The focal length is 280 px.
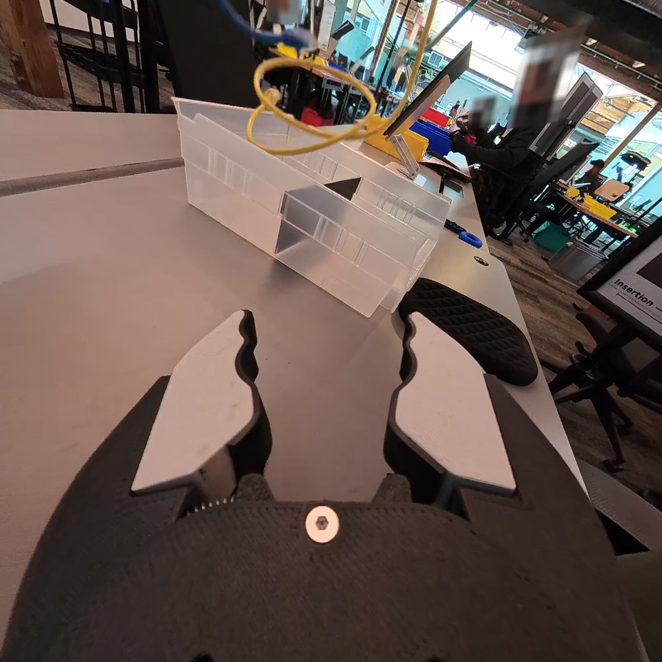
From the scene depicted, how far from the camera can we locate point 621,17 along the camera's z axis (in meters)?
3.86

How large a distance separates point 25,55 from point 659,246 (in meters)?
3.35

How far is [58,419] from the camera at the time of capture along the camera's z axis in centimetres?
14.8

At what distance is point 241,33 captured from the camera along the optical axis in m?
0.86

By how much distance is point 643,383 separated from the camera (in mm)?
1091

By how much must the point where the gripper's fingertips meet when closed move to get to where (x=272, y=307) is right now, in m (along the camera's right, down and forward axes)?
(-0.056, -0.014, 0.125)

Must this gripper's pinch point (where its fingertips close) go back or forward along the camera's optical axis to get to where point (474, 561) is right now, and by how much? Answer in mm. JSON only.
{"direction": "back", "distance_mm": 99}

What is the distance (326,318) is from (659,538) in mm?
561

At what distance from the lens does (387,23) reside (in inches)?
185.05

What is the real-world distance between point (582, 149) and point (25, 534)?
2.41 meters

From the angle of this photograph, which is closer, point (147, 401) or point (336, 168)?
point (147, 401)

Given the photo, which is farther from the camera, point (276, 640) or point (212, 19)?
point (212, 19)

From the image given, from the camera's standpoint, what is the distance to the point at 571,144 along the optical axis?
14.614ft

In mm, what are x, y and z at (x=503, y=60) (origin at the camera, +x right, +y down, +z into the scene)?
(2941, -4610, 4734)

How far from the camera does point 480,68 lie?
4.88 meters

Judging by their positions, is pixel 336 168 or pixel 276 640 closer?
pixel 276 640

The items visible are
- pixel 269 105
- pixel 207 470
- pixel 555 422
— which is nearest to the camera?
pixel 207 470

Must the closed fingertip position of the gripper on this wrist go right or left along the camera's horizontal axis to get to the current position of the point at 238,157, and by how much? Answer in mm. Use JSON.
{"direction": "left", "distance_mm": 90}

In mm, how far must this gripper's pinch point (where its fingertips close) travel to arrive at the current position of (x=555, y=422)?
306

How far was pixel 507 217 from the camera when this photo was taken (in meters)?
1.83

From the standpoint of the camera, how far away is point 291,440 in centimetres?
18.5

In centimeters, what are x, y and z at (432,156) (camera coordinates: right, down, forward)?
(55.6, -95.4, 152.1)

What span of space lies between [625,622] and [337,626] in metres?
0.04

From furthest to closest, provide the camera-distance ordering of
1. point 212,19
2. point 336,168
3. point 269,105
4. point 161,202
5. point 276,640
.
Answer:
point 212,19 > point 336,168 > point 161,202 > point 269,105 > point 276,640

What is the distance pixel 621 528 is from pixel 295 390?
502 millimetres

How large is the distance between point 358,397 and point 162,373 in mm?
145

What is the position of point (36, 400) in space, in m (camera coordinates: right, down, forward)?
(-0.160, 0.038, 0.151)
